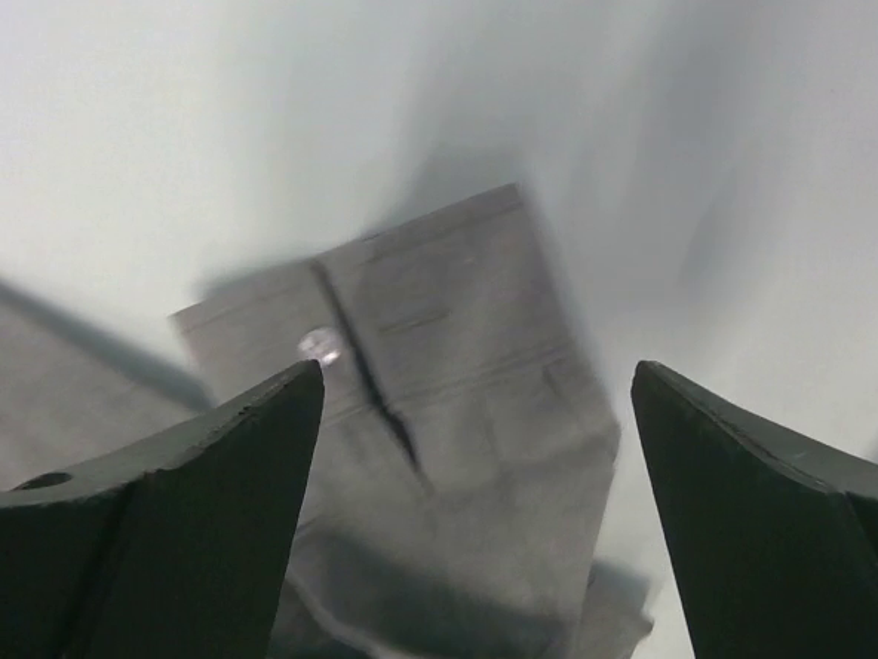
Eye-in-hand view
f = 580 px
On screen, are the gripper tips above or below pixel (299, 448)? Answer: above
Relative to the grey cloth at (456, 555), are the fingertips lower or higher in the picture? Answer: higher
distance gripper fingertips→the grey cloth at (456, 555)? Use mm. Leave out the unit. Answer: 77
